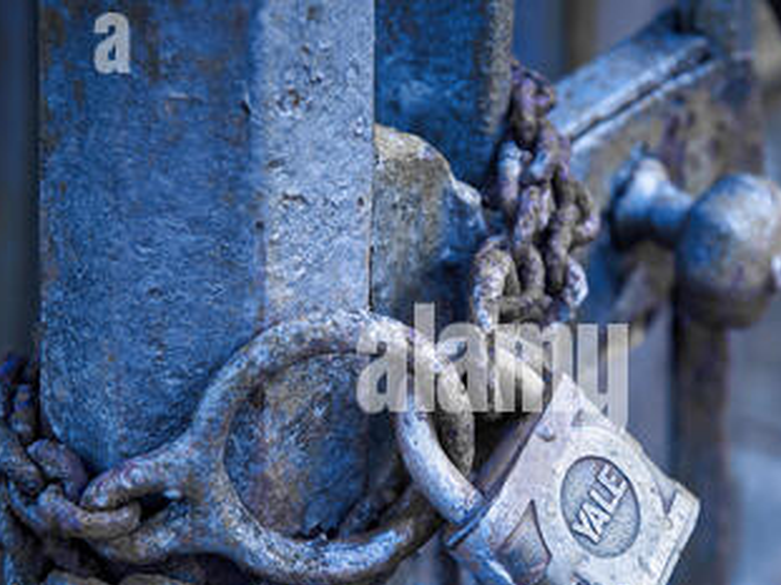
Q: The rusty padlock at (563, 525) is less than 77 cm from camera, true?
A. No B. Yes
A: B. Yes
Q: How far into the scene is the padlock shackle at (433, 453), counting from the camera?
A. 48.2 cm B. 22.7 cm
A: A. 48.2 cm
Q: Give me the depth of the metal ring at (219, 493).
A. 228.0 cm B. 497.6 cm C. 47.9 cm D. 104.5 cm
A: C. 47.9 cm
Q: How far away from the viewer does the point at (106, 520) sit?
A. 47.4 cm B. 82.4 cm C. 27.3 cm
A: A. 47.4 cm
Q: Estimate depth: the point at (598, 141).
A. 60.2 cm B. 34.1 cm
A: A. 60.2 cm
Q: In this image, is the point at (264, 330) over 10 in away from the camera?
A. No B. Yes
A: B. Yes
